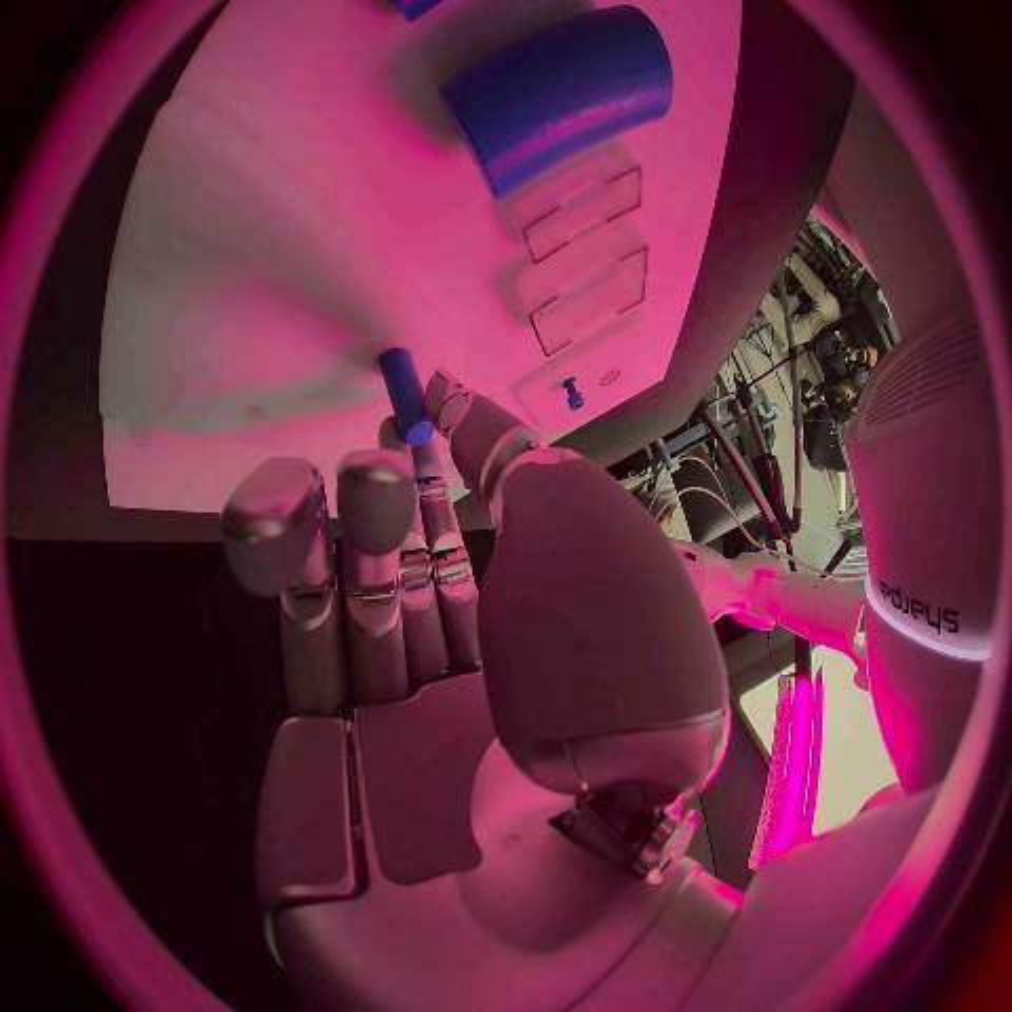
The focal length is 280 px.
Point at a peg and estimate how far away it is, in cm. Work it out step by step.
Location: (403, 393)
Opposite edges: (391, 348), (421, 443)
Size in pixels = sqrt((421 - 391)^2 + (443 - 348)^2) = 100 px
Real size: about 4.7 cm
Depth = focal length * real size / size in pixels = 280 * 4.7 / 100 = 13.2 cm
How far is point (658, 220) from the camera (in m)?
0.109
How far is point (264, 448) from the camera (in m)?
0.139
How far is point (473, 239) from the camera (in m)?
0.099
